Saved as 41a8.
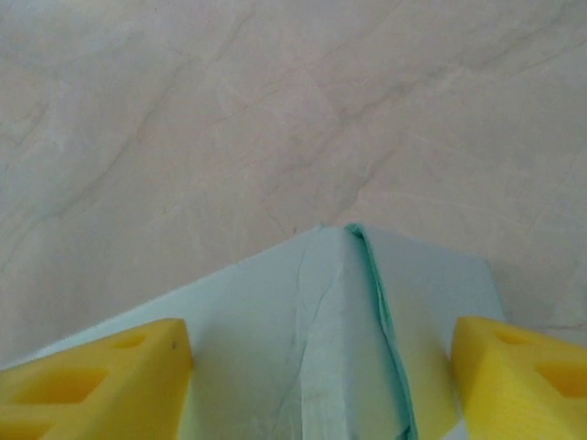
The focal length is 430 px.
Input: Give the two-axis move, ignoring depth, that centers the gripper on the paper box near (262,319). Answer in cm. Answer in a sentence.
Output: The in-plane displacement between the gripper axis and the paper box near (262,319) amounts to 1.2 cm to the left and 0.5 cm up.
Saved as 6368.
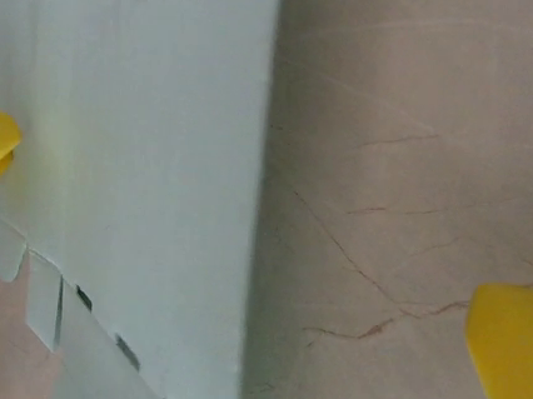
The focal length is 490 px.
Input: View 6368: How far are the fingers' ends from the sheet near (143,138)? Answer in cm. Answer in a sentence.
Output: The sheet near (143,138) sits 9.4 cm from the gripper's fingertips.
